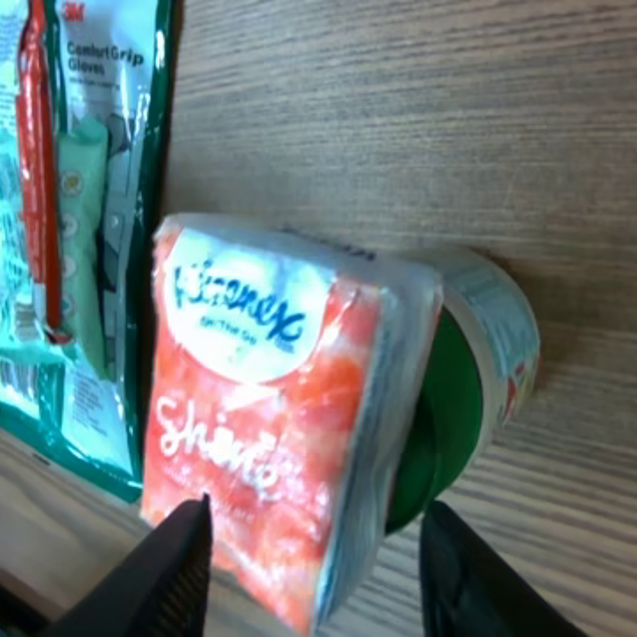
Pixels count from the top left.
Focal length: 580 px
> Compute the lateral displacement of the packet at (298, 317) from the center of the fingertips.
Left: 0.3 cm
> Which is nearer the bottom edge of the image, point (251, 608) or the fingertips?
Point (251, 608)
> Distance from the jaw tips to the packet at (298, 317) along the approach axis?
1.8 cm
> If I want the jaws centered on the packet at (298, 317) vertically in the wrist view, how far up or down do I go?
Up: 3.0 cm
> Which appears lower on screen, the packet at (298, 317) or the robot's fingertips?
The robot's fingertips
